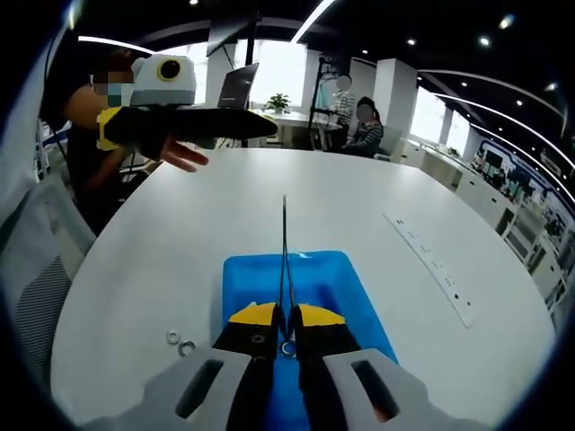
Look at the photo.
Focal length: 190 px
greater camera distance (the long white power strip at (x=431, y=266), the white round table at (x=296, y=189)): white round table
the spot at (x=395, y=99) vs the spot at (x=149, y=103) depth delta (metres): 2.802
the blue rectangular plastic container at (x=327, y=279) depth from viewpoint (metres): 0.201
